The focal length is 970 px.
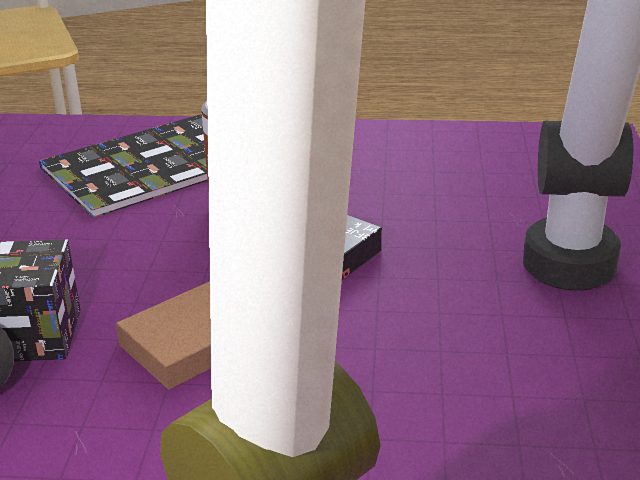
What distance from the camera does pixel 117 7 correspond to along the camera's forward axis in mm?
3994

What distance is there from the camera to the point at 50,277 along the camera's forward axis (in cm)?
78.2

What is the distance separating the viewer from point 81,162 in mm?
1108

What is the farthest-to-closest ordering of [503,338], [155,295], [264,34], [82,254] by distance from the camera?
[82,254] > [155,295] > [503,338] > [264,34]

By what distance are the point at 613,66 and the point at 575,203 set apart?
0.518 ft

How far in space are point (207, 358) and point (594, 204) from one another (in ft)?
1.194

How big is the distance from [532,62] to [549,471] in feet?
9.457

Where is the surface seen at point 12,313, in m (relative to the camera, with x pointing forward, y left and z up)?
(0.785, 0.249, -0.060)

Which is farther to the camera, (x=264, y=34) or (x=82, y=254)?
(x=82, y=254)

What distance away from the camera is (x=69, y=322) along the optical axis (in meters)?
0.827

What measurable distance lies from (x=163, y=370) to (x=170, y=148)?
0.426 m

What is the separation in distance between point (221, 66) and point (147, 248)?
65.4cm

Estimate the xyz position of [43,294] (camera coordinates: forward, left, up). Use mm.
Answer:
(777, 222, -44)

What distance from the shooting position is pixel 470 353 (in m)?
0.808

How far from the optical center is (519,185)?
1061 mm

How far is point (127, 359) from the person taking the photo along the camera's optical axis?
810 millimetres

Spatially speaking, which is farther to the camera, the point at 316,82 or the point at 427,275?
the point at 427,275

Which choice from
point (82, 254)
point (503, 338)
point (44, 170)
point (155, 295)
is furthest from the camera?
point (44, 170)

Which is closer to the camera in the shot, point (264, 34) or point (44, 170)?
point (264, 34)

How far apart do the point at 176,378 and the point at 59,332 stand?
0.108 meters

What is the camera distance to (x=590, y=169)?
0.829 metres

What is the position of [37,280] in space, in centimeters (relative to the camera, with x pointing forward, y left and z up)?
(77.8, 22.7, -3.3)

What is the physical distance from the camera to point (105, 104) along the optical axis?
10.343 feet
